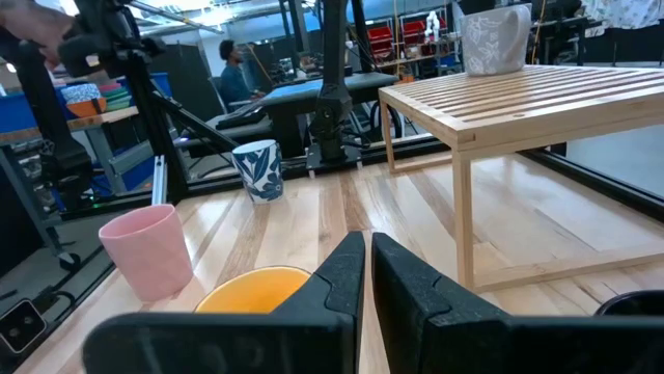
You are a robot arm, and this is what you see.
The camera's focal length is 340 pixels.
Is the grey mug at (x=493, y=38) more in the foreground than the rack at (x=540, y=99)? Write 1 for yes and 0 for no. 0
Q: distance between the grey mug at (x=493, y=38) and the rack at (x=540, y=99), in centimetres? roughly 22.9 cm
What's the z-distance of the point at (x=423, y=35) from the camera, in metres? roughly 4.167 m
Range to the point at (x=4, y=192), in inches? roughly 96.5 in
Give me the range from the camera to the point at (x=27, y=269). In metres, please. roughly 2.455 m
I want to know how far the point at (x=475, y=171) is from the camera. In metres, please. roughly 0.630 m
